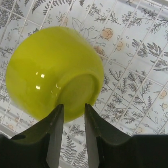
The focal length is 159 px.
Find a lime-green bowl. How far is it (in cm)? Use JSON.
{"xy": [55, 71], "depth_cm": 13.5}
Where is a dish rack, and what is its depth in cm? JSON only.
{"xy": [147, 49], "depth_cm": 23.7}
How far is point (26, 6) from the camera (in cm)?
26.9
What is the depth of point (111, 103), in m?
0.262
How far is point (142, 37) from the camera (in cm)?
23.6
